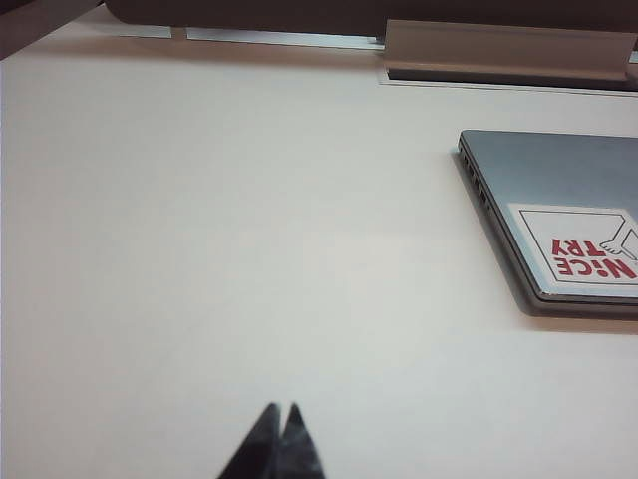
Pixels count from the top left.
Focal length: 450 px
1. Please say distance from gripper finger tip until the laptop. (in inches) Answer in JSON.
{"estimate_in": 13.5}
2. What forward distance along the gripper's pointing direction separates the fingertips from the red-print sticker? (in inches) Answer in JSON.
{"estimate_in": 8.5}
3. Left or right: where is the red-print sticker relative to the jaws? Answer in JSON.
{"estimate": "right"}
